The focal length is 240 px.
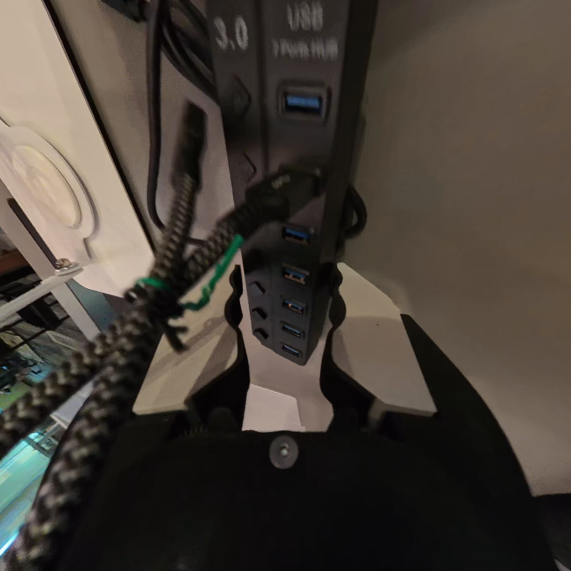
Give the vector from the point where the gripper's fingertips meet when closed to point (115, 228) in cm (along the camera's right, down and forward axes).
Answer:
(-14.2, -3.7, 5.7)

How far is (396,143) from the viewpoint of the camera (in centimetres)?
10.1

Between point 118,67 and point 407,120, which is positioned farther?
point 118,67

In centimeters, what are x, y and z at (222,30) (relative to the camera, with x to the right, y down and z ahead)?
(-1.8, -7.4, 6.9)

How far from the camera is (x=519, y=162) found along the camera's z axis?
0.294 feet

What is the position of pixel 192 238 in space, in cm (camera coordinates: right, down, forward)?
(-6.6, -3.3, 16.9)

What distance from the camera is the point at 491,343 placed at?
5.20 inches

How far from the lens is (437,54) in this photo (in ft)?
0.272

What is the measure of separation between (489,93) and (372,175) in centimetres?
4.4

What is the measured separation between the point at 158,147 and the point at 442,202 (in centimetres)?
13.9

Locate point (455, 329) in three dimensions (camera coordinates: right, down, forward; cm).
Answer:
(9.6, 2.5, 13.6)

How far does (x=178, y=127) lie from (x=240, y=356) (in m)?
0.134

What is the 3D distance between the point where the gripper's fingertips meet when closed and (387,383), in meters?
0.090

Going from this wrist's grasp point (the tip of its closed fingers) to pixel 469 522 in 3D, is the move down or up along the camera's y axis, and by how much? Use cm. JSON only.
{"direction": "down", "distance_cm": 5.1}

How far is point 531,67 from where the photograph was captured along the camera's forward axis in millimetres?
77

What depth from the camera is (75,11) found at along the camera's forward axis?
0.398ft

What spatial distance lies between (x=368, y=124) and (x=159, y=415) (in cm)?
12.7

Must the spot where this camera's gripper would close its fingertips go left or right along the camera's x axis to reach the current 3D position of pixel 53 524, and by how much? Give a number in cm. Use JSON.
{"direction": "left", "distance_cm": 4.1}

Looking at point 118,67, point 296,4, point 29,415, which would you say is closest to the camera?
point 29,415

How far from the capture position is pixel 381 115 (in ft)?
0.321

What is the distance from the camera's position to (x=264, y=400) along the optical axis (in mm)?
237

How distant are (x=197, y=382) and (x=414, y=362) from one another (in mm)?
63

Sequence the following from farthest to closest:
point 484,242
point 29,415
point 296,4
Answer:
point 484,242 → point 296,4 → point 29,415

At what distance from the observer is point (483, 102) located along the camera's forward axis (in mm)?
85

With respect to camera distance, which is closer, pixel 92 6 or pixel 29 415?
pixel 29 415

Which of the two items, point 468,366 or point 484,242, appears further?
point 468,366

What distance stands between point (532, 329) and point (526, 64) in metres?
0.112
